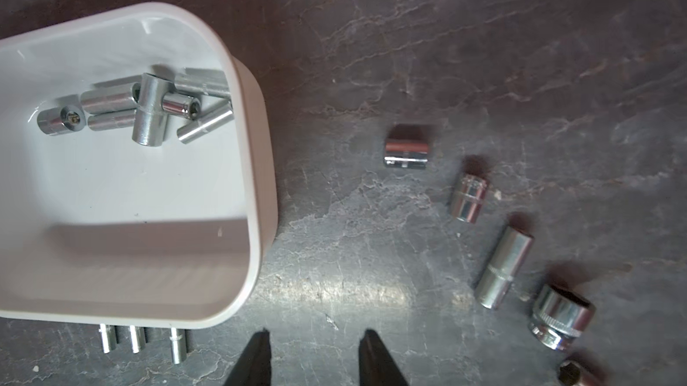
If each half of the frame held a separate inventory, which half's inventory, right or left, would contain the thin socket seen at x=514, y=245? right
Would a person facing the camera need to reach to their left to get the thin socket seen at x=514, y=245? yes
